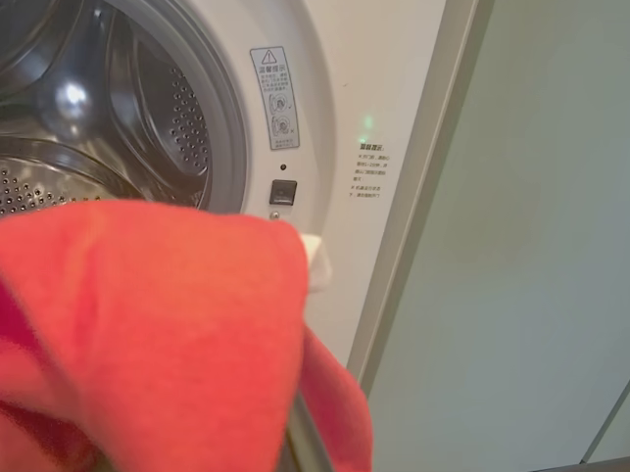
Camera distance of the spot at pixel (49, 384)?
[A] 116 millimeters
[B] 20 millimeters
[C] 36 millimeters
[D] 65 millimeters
[D]
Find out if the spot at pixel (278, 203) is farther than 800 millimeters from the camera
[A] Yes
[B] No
[B]
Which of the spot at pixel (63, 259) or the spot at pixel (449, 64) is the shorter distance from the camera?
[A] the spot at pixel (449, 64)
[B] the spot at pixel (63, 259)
[B]
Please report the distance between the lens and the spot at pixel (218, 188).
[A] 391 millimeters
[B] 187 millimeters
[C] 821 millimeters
[A]
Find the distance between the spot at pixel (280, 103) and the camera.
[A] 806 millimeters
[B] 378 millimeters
[B]
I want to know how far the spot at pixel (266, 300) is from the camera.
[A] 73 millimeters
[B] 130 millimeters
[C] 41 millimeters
[A]
